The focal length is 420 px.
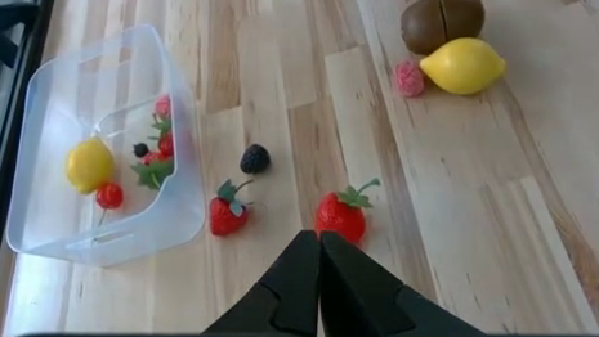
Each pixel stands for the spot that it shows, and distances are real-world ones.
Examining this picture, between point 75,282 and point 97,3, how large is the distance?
37.2 cm

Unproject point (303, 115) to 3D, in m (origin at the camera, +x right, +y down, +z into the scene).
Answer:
(0.003, -0.047, 0.374)

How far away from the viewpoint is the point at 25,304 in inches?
14.31

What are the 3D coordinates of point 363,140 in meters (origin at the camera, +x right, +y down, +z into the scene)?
(0.053, -0.023, 0.346)

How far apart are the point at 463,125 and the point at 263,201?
0.556ft

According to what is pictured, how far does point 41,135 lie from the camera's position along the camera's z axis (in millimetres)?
406

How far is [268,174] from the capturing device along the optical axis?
356 mm

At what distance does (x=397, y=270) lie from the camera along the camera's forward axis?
29.3cm

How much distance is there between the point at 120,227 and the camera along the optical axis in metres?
0.308

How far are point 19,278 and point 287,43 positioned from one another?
34.1 cm

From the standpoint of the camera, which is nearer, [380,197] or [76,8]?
[380,197]

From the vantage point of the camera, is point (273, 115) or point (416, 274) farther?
point (273, 115)

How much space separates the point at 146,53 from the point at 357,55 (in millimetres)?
236

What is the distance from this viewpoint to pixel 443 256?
0.289 m

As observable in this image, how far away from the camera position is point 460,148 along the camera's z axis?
321 millimetres

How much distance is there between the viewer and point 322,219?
301 millimetres

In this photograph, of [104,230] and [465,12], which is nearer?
[104,230]
